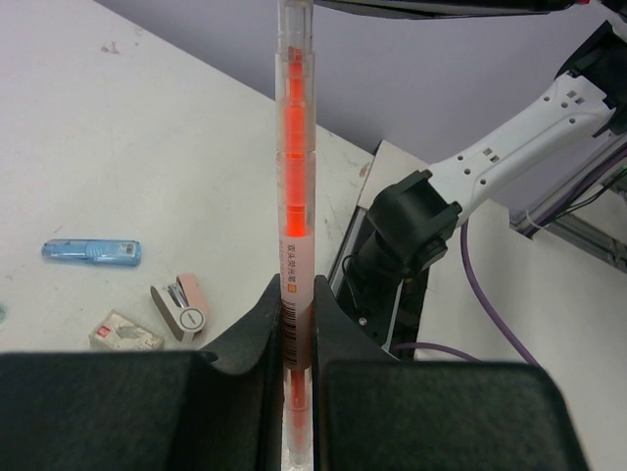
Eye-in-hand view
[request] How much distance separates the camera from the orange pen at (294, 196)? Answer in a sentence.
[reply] The distance between the lens and the orange pen at (294, 196) is 10 cm.
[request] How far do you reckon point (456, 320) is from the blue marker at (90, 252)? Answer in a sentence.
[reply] Point (456, 320) and the blue marker at (90, 252) sit about 43 cm from each other.
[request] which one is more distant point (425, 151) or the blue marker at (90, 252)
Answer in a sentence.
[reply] Between the blue marker at (90, 252) and point (425, 151), the one that lies farther from the camera is point (425, 151).
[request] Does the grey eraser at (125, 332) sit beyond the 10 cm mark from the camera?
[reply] yes
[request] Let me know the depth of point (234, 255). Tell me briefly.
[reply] Point (234, 255) is at a depth of 44 cm.
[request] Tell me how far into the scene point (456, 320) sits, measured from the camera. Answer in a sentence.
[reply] From the viewpoint of this photo, point (456, 320) is 50 cm away.
